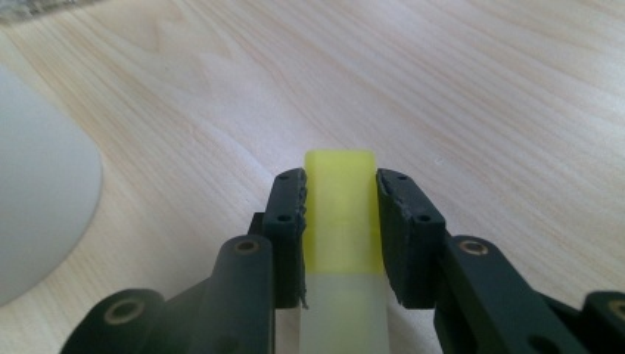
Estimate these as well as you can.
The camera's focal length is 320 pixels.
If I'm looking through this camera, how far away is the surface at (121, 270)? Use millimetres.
111
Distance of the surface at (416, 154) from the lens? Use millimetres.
127
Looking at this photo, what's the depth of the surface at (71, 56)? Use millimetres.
158
